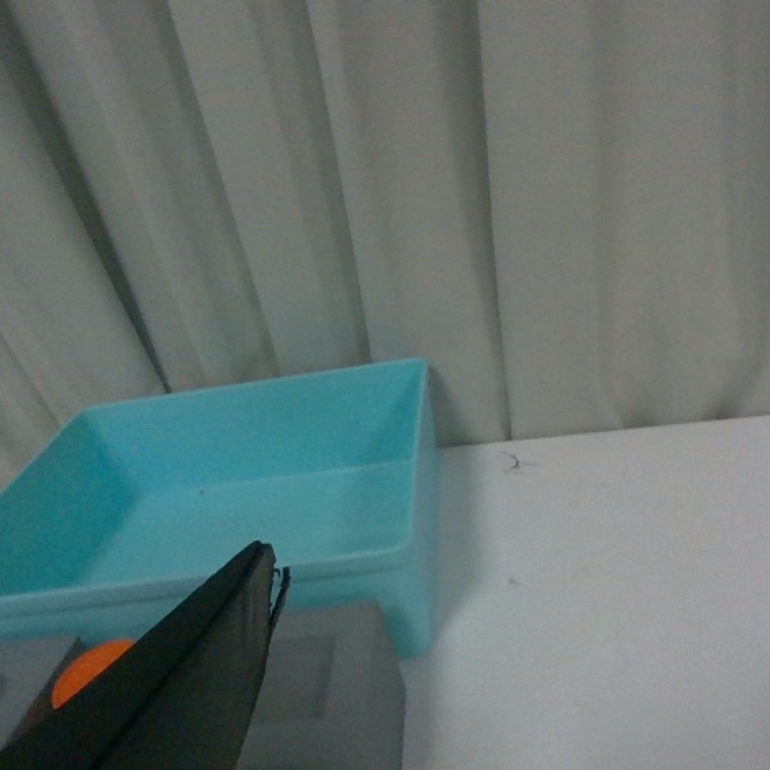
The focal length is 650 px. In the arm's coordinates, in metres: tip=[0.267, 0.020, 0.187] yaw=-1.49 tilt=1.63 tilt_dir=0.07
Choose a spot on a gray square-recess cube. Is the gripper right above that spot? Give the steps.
Gray square-recess cube: pixel (330, 711)
Going straight down, the gripper lands: below the image
Error right in the image ≈ -0.098 m
Error up in the image ≈ 0.127 m
Image right, in the arm's axes = (cos(yaw), sin(yaw)) = (cos(-1.49), sin(-1.49)) = (0.081, -0.997)
Image up, in the arm's axes = (-sin(yaw), cos(yaw)) = (0.997, 0.081)
Move = error right × image right + error up × image up = -0.098 × (0.081, -0.997) + 0.127 × (0.997, 0.081) = (0.119, 0.108) m
Goal = tip + move = (0.267, 0.020) + (0.119, 0.108) = (0.386, 0.128) m
Distance to move = √(0.119² + 0.108²) = 0.161 m
Lined up (within 0.02 m)? 0.161 ≥ 0.02, so no
